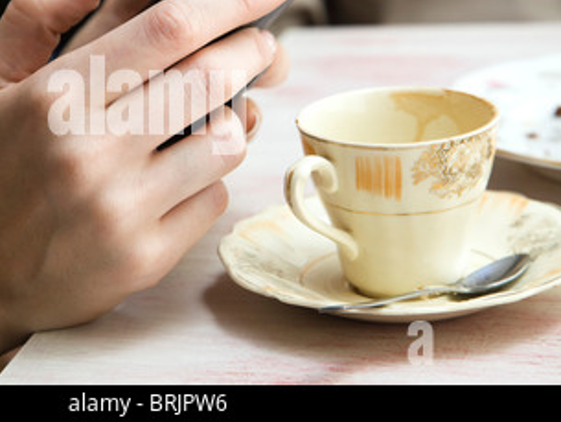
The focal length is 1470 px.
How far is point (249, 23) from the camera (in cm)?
60.0
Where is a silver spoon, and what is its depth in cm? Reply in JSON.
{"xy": [462, 286], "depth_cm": 57.6}
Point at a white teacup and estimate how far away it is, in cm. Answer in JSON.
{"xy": [396, 181], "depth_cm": 56.7}
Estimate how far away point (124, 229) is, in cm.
58.1
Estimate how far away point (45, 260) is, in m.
0.59
